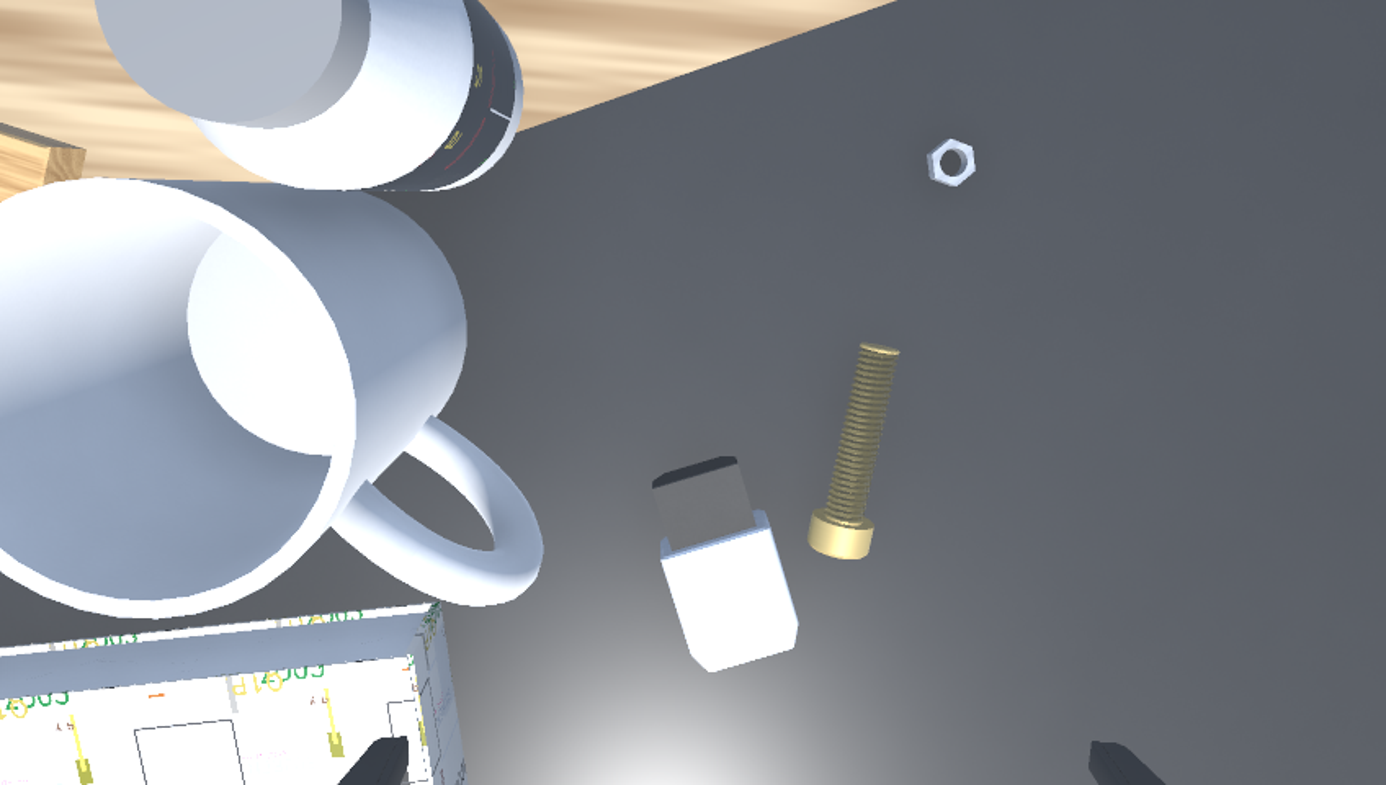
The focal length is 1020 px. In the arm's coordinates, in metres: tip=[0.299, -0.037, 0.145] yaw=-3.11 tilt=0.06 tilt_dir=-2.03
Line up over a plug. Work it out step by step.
Plug: pixel (723, 566)
Going straight down, the gripper lands at: (708, 512)
Offset right in the image ≈ 0.004 m
Offset up in the image ≈ -0.012 m
Image right, in the arm's axes = (cos(yaw), sin(yaw)) = (cos(-3.11), sin(-3.11)) = (-1.000, -0.032)
Image up, in the arm's axes = (-sin(yaw), cos(yaw)) = (0.032, -1.000)
Move = offset right × image right + offset up × image up = 0.004 × (-1.000, -0.032) + (-0.012) × (0.032, -1.000) = (-0.004, 0.012) m
Target = tip + move = (0.299, -0.037) + (-0.004, 0.012) = (0.295, -0.025) m
Length of the move = √((-0.004)² + 0.012²) = 0.013 m
Lined up to begin with (within 0.02 m)? 0.013 < 0.02, so yes
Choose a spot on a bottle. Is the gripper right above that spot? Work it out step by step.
Bottle: pixel (330, 85)
Going straight down, the gripper lands at: (708, 512)
Offset right in the image ≈ -0.056 m
Offset up in the image ≈ 0.089 m
Image right, in the arm's axes = (cos(yaw), sin(yaw)) = (cos(-3.11), sin(-3.11)) = (-1.000, -0.032)
Image up, in the arm's axes = (-sin(yaw), cos(yaw)) = (0.032, -1.000)
Move = offset right × image right + offset up × image up = -0.056 × (-1.000, -0.032) + 0.089 × (0.032, -1.000) = (0.059, -0.087) m
Target = tip + move = (0.299, -0.037) + (0.059, -0.087) = (0.358, -0.124) m
Length of the move = √(0.059² + (-0.087)²) = 0.105 m
Lined up (within 0.02 m)? 0.105 ≥ 0.02, so no
